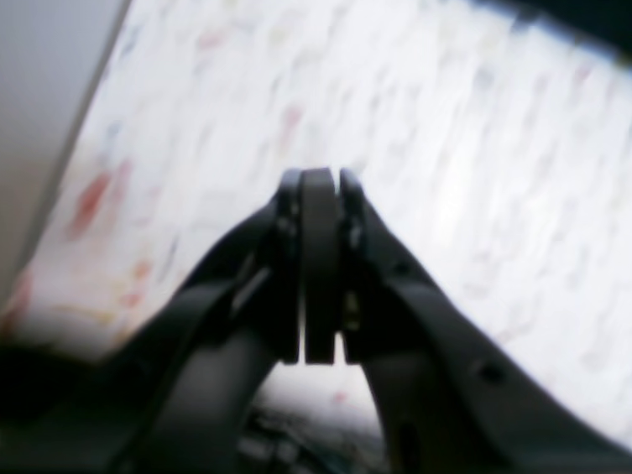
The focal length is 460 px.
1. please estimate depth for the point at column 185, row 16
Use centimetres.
~25.8 cm
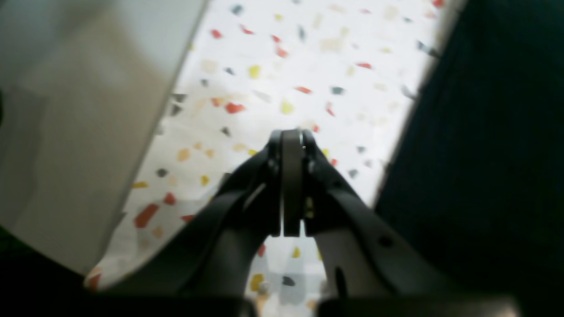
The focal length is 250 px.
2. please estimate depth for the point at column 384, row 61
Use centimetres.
~18.9 cm
